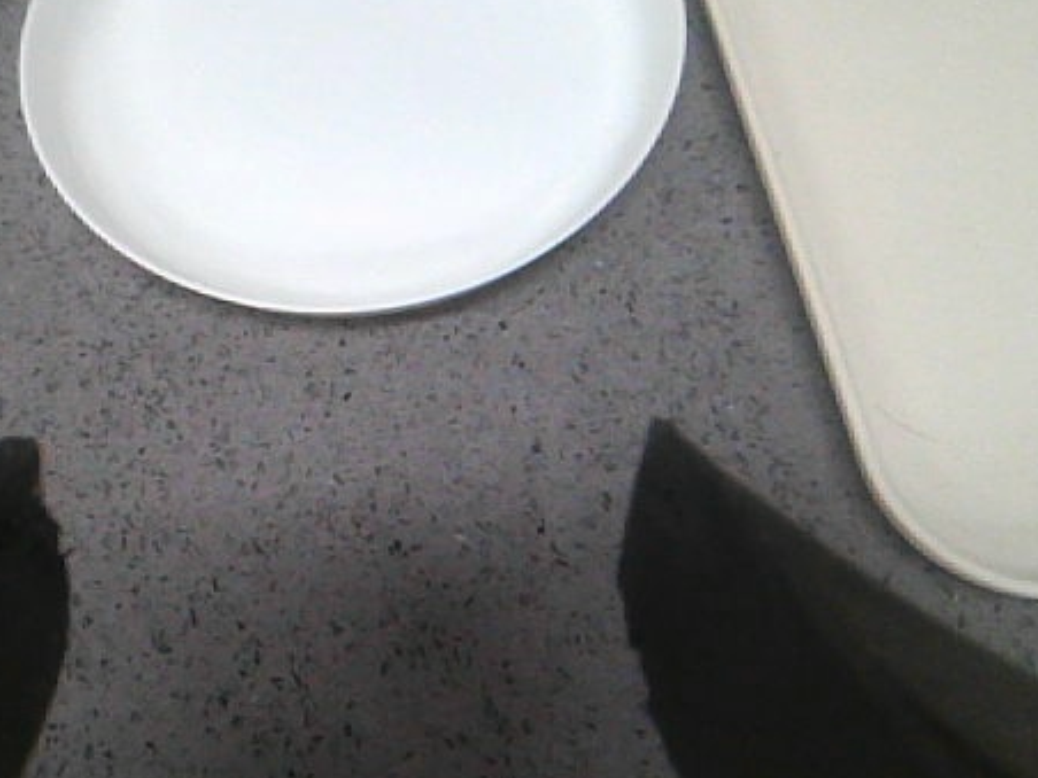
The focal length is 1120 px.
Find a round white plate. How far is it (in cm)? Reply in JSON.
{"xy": [354, 51], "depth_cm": 33.4}
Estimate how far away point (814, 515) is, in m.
0.254
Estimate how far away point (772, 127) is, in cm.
30.0
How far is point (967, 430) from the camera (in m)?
0.258
